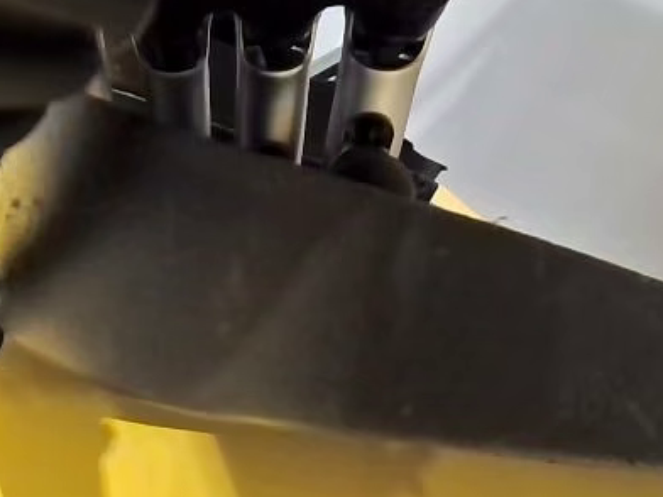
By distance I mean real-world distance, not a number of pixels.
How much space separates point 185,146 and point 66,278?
0.03m

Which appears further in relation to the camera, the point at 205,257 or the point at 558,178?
the point at 558,178

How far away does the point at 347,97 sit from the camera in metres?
0.12

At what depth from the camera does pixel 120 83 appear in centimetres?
11.9

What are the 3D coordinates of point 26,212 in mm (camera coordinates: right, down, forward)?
(-56, -7, 90)

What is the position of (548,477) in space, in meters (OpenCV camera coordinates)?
(0.076, 0.083, 0.207)

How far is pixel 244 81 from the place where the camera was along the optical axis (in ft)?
0.40

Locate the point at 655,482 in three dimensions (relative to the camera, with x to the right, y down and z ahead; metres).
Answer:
(0.122, 0.090, 0.227)

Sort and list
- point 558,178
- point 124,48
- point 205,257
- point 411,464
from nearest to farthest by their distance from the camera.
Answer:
point 205,257 → point 124,48 → point 411,464 → point 558,178

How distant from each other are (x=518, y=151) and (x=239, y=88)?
67.2 cm

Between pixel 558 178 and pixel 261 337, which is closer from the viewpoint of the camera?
pixel 261 337

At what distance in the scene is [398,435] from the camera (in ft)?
0.35

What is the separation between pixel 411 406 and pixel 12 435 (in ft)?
0.38

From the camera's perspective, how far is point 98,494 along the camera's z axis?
0.460 ft

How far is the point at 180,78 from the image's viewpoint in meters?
0.12

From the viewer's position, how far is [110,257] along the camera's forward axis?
0.09 m

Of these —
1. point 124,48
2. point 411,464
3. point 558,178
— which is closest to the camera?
point 124,48

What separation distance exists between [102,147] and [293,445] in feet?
0.40

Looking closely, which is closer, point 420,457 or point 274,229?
point 274,229

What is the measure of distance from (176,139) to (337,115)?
5.3 centimetres

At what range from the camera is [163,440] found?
15.7 centimetres

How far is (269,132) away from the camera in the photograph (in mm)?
131

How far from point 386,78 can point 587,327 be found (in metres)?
0.07
